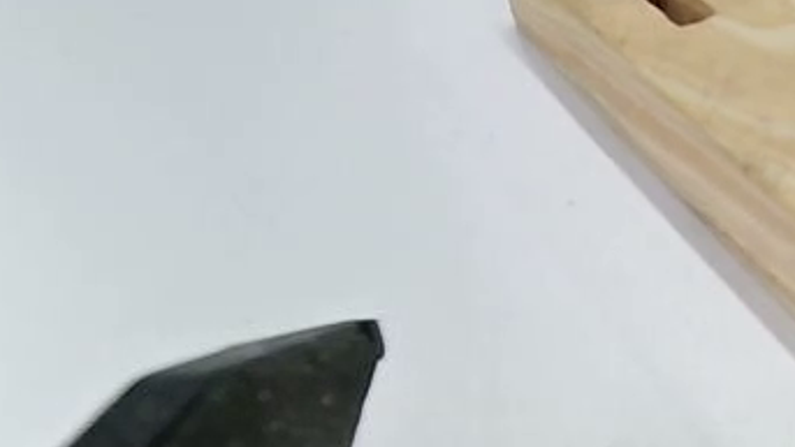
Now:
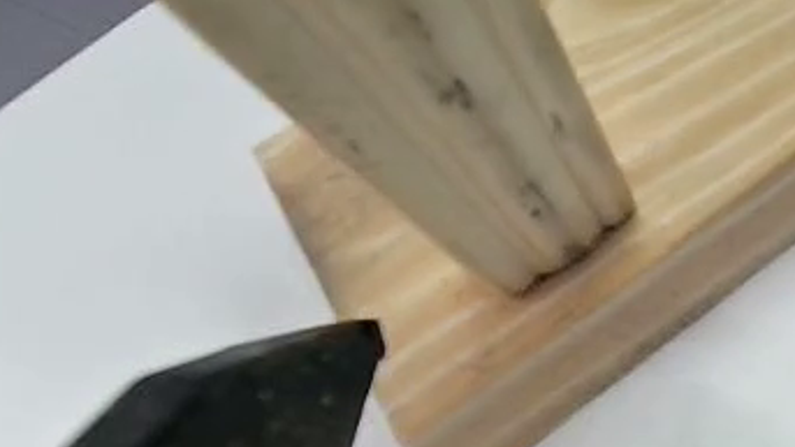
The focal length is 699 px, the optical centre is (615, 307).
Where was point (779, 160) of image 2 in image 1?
moved
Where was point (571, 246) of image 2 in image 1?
moved
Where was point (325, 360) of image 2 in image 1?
on the gripper
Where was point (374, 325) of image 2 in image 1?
on the gripper
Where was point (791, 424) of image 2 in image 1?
out of view
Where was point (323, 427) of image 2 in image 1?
on the gripper
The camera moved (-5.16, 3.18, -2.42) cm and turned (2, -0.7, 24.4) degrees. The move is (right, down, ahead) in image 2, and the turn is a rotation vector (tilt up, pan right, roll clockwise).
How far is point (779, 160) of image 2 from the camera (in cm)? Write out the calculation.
Match in image 1: it moved, so can't triangulate
Estimated depth ~ 16.5 cm
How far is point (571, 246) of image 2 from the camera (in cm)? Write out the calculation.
Match in image 1: it moved, so can't triangulate
Estimated depth ~ 16.0 cm
